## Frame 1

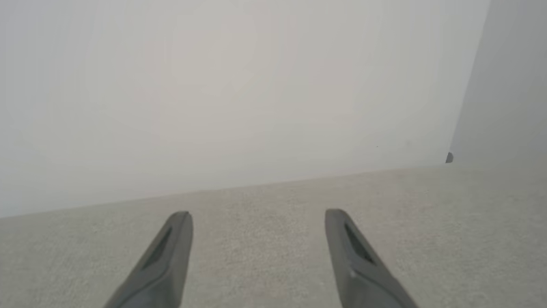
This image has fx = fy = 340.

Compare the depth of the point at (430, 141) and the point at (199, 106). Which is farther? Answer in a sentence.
I'd go with the point at (430, 141).
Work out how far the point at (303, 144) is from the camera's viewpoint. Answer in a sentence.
It's 591 millimeters away.
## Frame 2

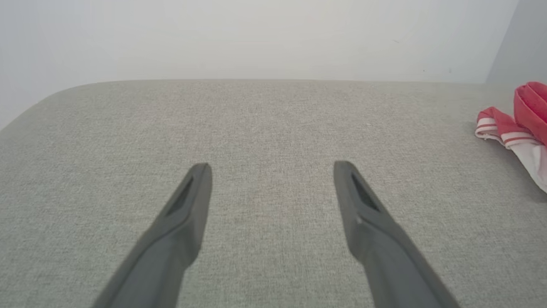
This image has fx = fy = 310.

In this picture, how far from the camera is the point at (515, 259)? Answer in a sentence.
The camera is 225 millimeters from the point at (515, 259).
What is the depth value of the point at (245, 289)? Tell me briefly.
209 millimeters or so.
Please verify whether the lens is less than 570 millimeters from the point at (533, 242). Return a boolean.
true
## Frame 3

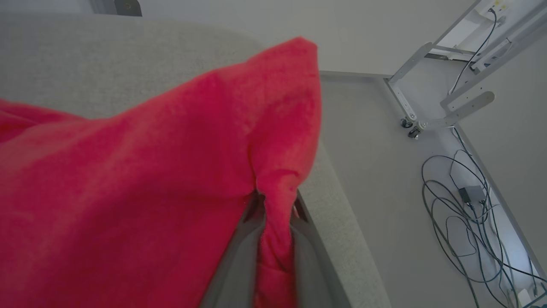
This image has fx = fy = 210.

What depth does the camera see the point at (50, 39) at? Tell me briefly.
Roughly 192 millimeters.
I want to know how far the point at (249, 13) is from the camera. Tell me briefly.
510 millimeters.
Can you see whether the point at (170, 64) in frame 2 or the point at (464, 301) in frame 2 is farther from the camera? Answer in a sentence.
That would be the point at (170, 64) in frame 2.
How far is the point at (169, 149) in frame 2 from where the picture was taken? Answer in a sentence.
The depth is 317 millimeters.
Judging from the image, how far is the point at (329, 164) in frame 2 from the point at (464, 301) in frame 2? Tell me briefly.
Around 143 millimeters, point to point.
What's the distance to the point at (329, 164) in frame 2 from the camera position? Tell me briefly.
Looks like 294 millimeters.
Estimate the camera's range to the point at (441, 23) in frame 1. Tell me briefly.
About 562 millimeters from the camera.
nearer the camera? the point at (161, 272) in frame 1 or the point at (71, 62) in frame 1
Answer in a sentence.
The point at (161, 272) in frame 1 is nearer.
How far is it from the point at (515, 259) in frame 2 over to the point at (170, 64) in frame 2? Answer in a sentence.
I'd say 644 millimeters.
